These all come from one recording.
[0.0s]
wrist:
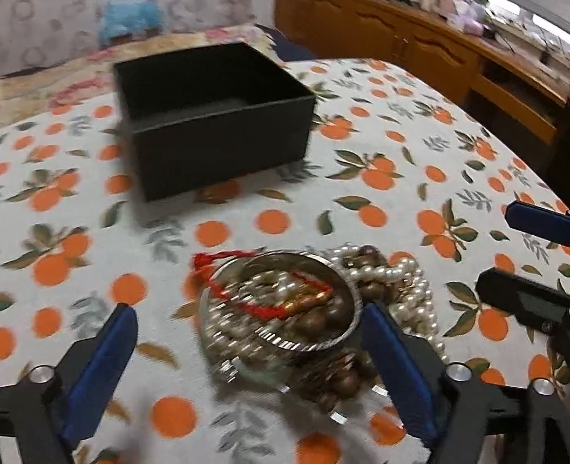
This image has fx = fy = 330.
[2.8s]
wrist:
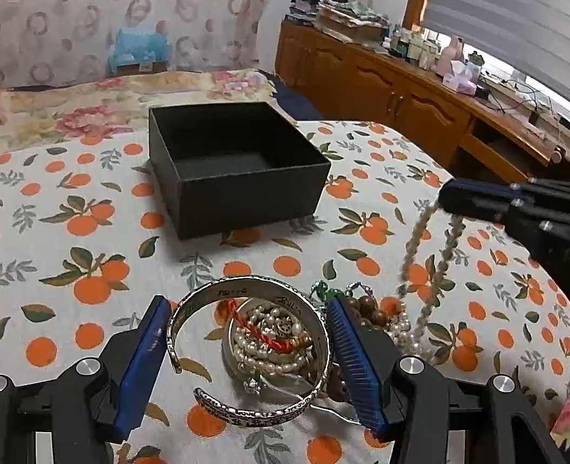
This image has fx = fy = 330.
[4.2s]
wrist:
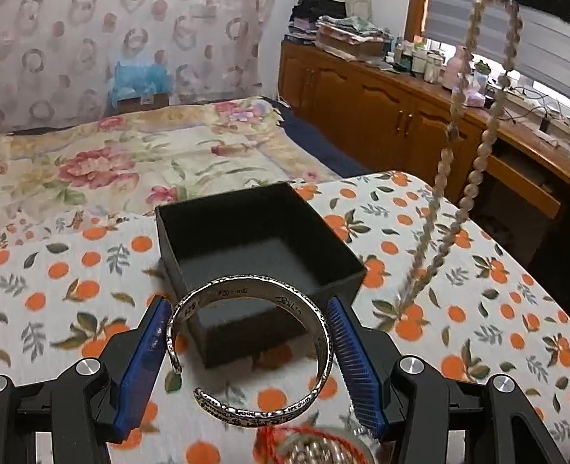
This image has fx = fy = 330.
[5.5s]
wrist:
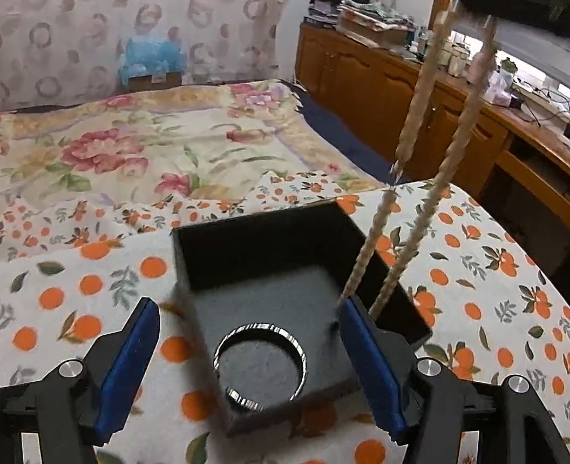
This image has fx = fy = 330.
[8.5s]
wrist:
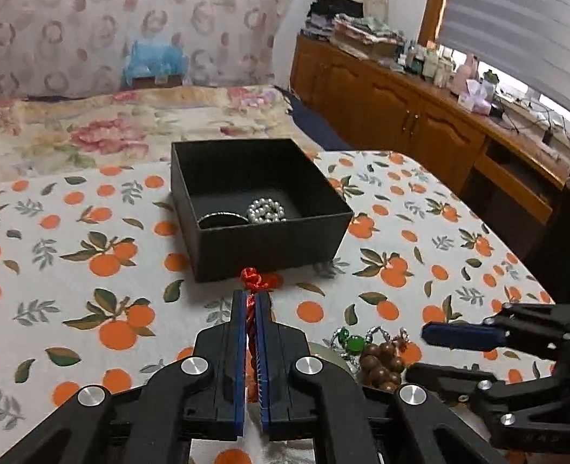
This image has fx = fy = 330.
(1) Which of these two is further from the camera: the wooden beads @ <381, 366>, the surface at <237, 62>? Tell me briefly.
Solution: The surface at <237, 62>.
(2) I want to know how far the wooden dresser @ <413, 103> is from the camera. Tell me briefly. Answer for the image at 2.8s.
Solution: Close to 137.7 centimetres.
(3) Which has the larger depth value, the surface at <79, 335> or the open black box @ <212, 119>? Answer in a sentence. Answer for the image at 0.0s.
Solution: It's the open black box @ <212, 119>.
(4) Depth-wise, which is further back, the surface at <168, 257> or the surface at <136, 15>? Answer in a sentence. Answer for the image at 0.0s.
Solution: I think the surface at <136, 15>.
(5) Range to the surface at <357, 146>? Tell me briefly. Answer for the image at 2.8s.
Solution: Depth: 44.1 centimetres.
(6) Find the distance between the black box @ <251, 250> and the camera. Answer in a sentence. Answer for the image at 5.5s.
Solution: It's 24.5 centimetres away.
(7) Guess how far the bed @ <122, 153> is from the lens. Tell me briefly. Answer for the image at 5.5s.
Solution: Estimated at 86.0 centimetres.
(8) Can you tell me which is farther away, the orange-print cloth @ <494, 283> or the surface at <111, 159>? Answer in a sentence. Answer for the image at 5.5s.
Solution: I'd go with the surface at <111, 159>.
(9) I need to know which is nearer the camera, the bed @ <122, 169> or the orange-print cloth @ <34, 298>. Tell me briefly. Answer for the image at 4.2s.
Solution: Should be the orange-print cloth.
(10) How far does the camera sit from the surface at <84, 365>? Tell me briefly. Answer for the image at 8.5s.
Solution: Depth: 17.6 centimetres.
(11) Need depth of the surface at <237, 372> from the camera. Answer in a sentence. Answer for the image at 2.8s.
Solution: It's roughly 17.6 centimetres from the lens.
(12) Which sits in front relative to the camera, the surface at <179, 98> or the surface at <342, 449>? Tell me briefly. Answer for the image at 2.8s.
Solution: the surface at <342, 449>
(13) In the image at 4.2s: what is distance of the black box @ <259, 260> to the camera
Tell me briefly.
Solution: Depth: 31.4 centimetres.
